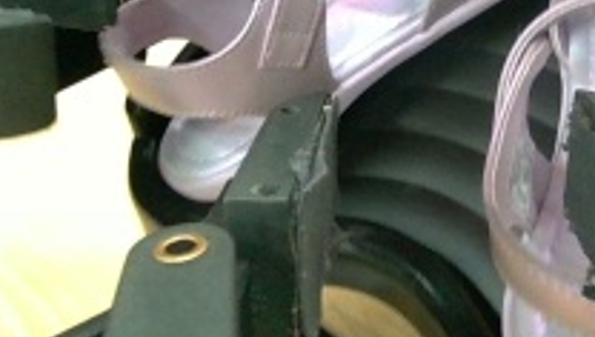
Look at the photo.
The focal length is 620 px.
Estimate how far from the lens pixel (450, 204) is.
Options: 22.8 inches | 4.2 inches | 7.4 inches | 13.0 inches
7.4 inches
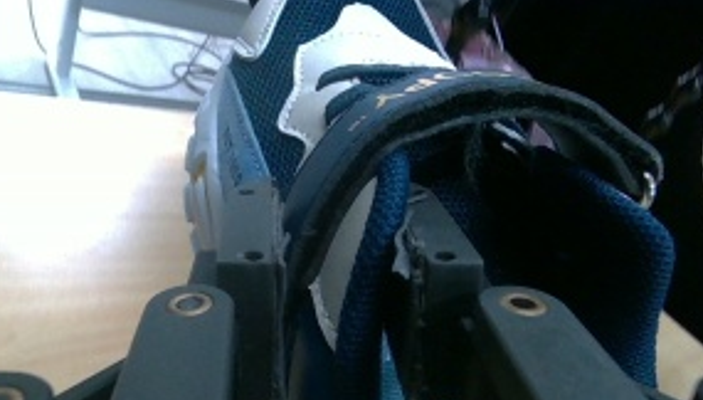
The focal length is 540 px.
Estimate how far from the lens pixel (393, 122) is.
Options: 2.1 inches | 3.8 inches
3.8 inches
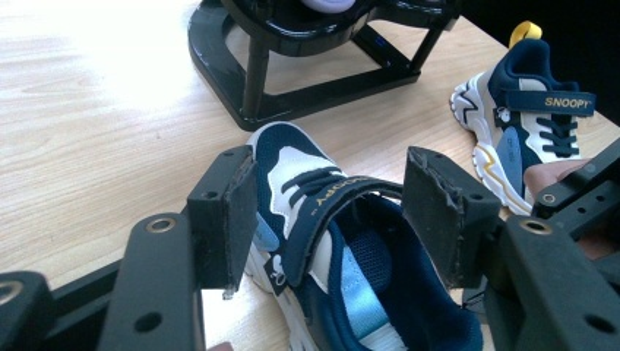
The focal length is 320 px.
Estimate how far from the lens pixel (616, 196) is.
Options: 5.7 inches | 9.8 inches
5.7 inches
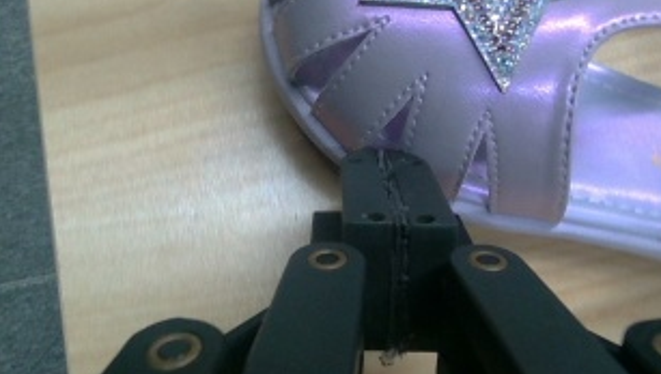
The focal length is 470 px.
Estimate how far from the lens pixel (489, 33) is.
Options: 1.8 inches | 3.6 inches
3.6 inches
